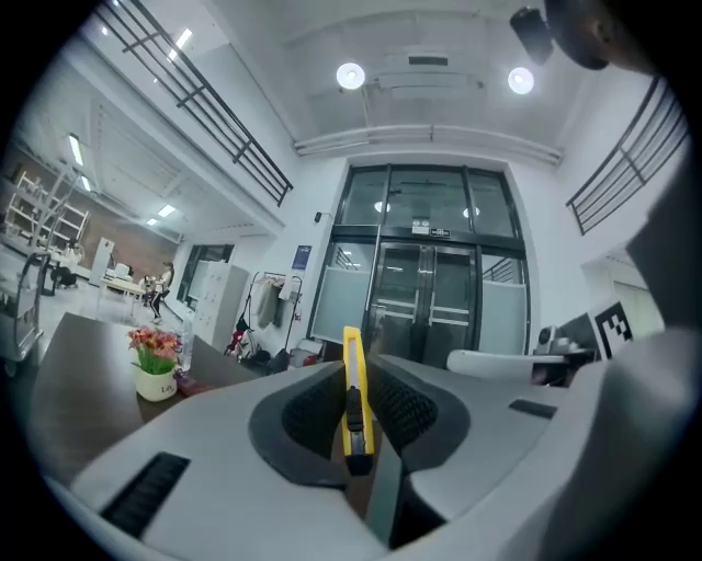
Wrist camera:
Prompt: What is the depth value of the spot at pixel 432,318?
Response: Around 2.153 m.

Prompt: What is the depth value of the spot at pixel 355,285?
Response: Around 2.634 m.

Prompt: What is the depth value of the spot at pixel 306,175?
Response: Around 3.250 m.

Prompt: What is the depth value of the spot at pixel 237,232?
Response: Around 3.322 m.

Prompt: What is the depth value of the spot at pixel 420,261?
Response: Around 2.415 m.

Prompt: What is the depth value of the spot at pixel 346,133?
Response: Around 2.686 m.

